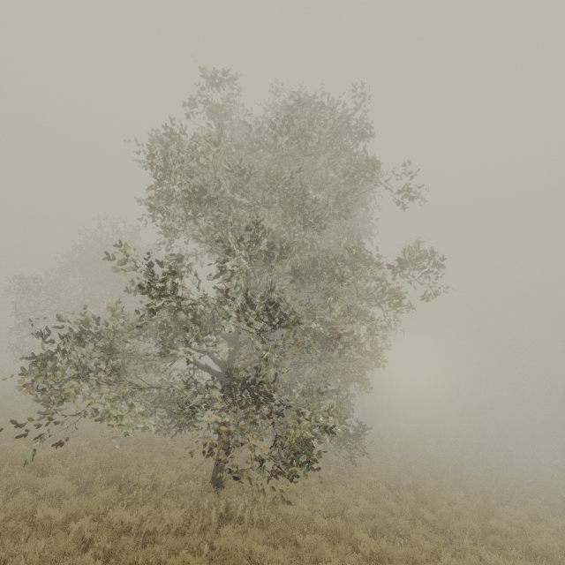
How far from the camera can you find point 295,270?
8.39 metres

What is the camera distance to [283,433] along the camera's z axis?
21.4 feet

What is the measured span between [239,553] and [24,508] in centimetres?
461

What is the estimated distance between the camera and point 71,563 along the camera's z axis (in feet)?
15.9

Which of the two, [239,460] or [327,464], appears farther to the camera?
[327,464]

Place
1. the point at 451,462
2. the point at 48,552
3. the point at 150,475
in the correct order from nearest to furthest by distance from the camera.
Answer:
1. the point at 48,552
2. the point at 150,475
3. the point at 451,462

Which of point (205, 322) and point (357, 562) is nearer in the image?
point (357, 562)

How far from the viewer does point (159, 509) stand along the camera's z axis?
7.54 m

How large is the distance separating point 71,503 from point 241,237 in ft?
25.3

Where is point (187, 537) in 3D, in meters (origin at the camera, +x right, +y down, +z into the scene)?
(-1.93, 5.17, 5.73)

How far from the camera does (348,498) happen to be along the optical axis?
992 cm

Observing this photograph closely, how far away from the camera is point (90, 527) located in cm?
594

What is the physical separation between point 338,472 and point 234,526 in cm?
943

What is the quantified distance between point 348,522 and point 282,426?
4.81 metres

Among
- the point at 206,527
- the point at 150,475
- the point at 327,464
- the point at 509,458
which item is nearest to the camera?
the point at 206,527

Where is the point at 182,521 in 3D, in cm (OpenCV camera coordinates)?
(-227, 542, 641)

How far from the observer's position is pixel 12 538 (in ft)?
17.5

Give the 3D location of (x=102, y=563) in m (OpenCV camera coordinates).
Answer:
(-3.14, 4.92, 4.94)

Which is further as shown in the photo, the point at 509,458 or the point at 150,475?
the point at 509,458

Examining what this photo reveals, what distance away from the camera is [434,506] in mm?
11062

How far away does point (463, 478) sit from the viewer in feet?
58.9

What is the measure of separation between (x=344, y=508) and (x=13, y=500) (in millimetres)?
9223

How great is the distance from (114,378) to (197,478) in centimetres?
513
